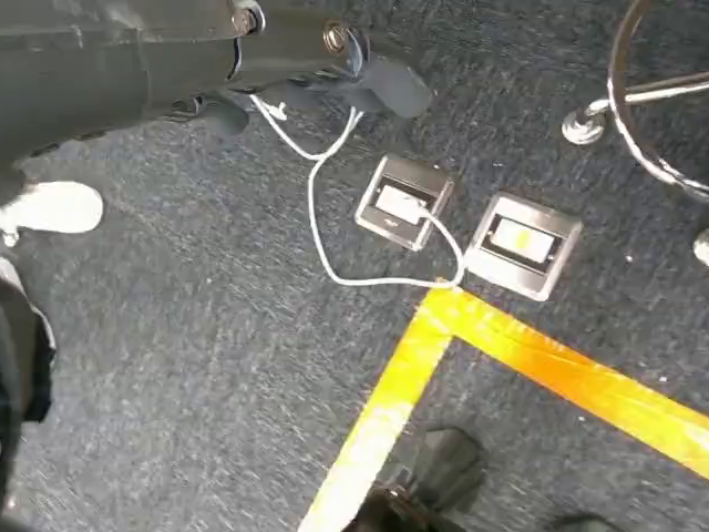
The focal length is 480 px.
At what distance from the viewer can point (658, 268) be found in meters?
0.65

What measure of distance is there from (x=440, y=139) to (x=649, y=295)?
37.0 centimetres

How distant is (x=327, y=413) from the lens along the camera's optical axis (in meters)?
0.77

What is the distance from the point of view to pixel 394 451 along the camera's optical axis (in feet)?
2.38

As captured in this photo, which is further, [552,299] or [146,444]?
[146,444]

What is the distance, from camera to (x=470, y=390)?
2.308ft

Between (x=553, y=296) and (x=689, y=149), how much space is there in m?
0.26

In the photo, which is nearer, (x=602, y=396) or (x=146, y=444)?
(x=602, y=396)

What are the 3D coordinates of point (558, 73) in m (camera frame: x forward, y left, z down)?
(0.729, -0.302, -0.285)

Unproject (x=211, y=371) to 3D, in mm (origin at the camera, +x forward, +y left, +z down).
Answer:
(863, 267, 196)

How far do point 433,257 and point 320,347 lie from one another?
237 millimetres

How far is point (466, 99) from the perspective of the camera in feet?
2.53

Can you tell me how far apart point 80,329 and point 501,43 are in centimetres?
98.9

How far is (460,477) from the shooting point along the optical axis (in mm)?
671

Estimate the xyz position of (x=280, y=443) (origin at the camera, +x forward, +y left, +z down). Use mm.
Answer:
(796, 126, 302)

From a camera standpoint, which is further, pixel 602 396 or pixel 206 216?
pixel 206 216

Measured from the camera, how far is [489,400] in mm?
693

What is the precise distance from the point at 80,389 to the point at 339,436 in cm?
60.0

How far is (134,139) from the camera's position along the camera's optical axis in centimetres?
105.1

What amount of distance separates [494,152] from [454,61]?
0.575 feet

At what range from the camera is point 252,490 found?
80.4 cm
